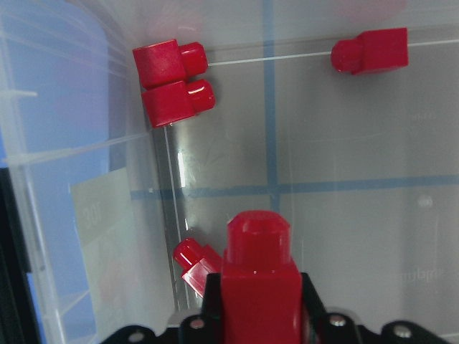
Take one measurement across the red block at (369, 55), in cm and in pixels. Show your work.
Real span ≈ 3.3 cm
Edges: (367, 31), (371, 72)
Apparent span = √((371 - 367)² + (72 - 31)²) = 41 px
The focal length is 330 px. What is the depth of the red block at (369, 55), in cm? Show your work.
Depth = focal length · real span / apparent span = 330 · 3.3 / 41 = 26.6 cm
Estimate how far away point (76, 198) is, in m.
0.182
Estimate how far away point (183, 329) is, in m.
0.106
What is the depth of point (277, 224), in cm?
14.3
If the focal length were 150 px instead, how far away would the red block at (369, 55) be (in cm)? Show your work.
Depth = focal length · real span / apparent span = 150 · 3.3 / 41 = 12.1 cm
